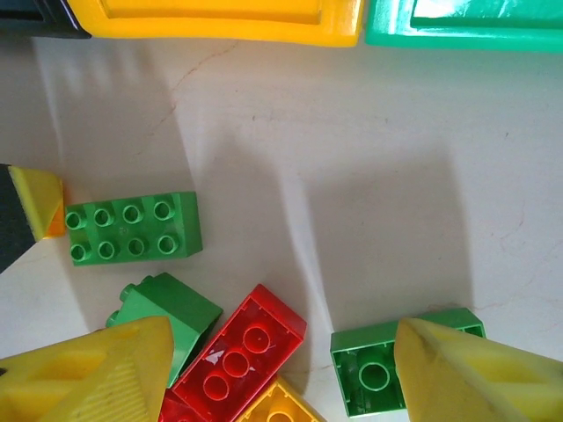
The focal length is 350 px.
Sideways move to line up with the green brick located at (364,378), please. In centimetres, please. Right: 3.6 cm
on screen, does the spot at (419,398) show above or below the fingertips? Below
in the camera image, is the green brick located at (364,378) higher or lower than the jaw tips Lower
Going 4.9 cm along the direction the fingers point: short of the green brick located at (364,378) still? No
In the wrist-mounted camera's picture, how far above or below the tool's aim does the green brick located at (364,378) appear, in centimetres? Down: 6.1 cm
